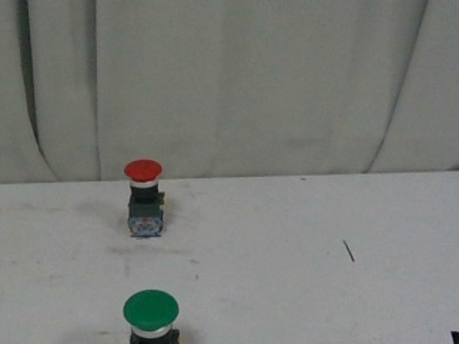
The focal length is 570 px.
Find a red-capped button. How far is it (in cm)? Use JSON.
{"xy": [144, 169], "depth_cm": 57.6}
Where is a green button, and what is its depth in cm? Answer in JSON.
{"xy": [150, 310], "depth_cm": 39.2}
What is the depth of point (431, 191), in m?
0.666
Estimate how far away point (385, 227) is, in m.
0.604
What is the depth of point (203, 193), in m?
0.680
